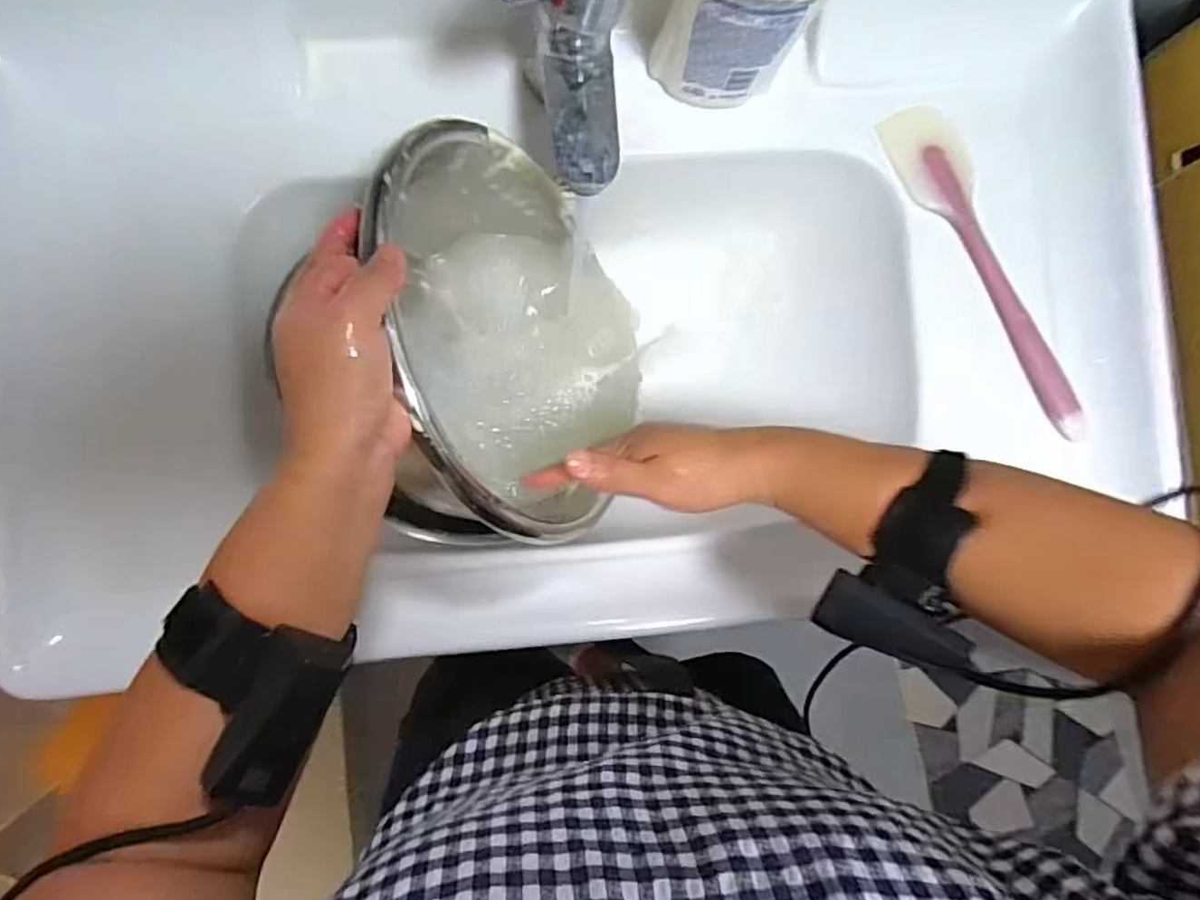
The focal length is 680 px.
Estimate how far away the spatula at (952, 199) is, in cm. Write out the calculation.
Edge pixels: (905, 110), (1073, 443)
Real span: about 27.8 cm
Span in pixels = sqrt((1073 - 905)^2 + (443 - 110)^2) = 373 px
Depth = focal length * real span / span in pixels = 680 * 27.8 / 373 = 50.7 cm
